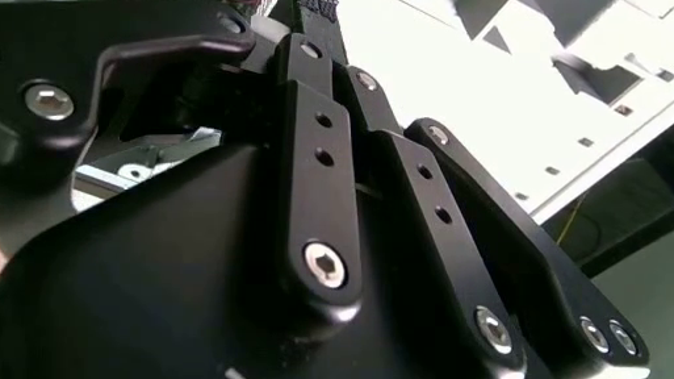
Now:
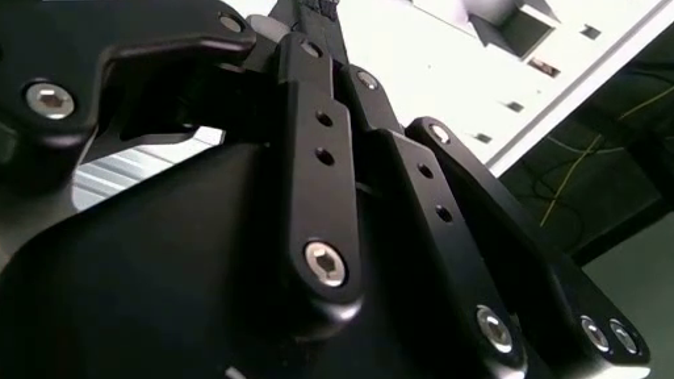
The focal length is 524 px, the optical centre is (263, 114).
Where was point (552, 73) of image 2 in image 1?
[625, 112]
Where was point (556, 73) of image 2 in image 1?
[629, 112]
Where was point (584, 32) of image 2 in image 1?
[659, 75]
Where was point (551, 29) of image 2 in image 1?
[640, 79]
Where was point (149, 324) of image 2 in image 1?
on the gripper
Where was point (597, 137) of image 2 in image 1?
hidden
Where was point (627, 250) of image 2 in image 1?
[644, 259]
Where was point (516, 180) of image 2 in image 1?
hidden
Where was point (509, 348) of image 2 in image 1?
on the gripper
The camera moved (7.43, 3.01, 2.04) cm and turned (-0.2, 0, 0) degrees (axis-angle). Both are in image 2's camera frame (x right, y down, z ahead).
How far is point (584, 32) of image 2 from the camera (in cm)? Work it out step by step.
Same point in image 1: (659, 75)
Lens distortion: too large to triangulate
Depth by eye ≈ 38.6 cm
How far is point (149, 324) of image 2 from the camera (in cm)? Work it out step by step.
Same point in image 1: it moves with the camera, so can't triangulate
Depth by eye ≈ 6.0 cm
